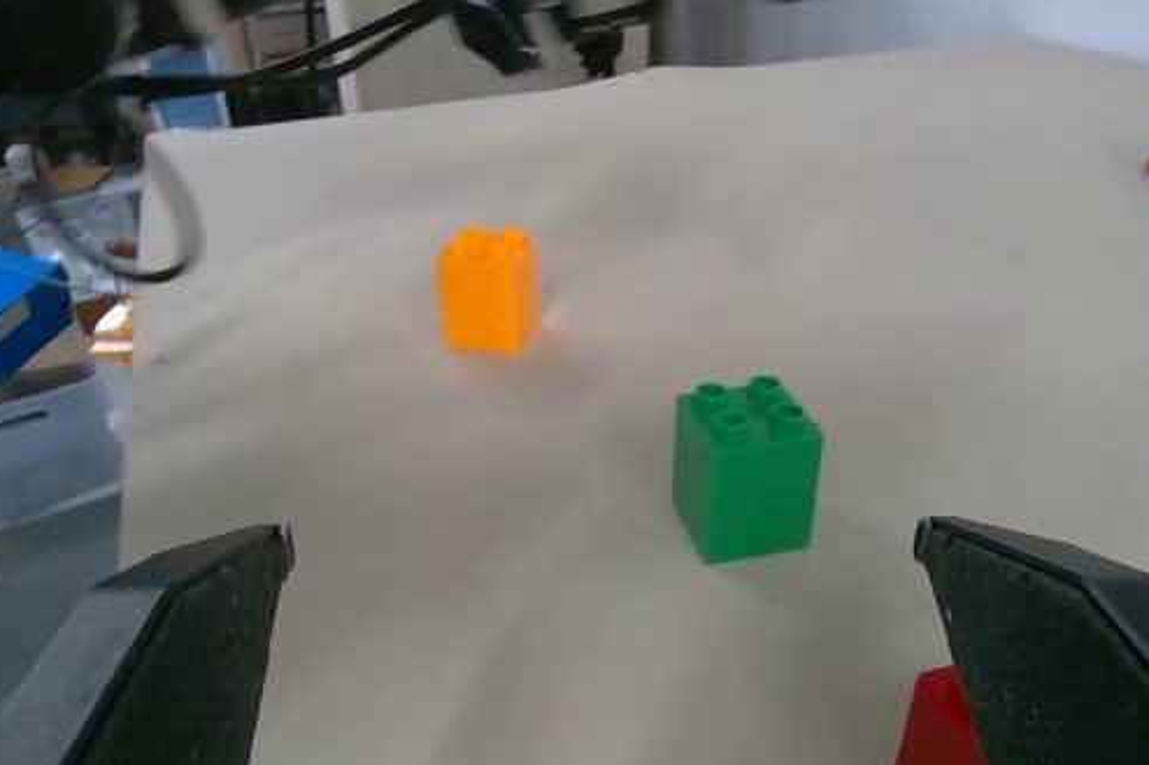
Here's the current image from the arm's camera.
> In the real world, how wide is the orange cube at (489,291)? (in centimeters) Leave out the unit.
4.2
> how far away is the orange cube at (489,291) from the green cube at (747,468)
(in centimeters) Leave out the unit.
15.3
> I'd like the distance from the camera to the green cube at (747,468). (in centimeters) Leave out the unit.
24.3
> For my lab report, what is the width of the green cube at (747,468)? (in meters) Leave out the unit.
0.042
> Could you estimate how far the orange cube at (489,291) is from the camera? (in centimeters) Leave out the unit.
35.6
